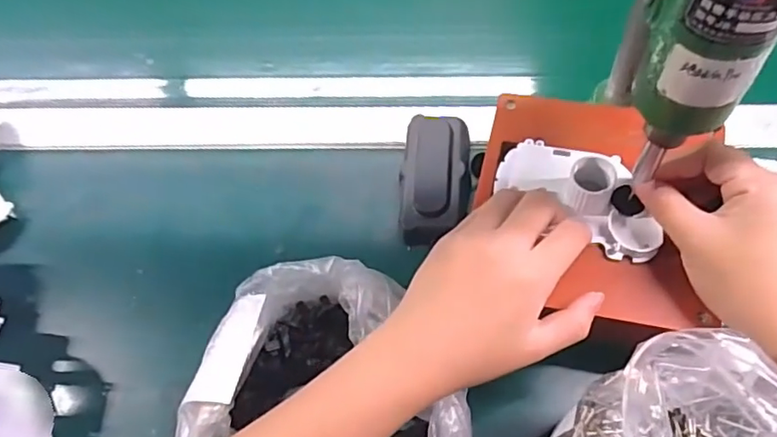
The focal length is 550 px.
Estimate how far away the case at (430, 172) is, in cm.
42.6
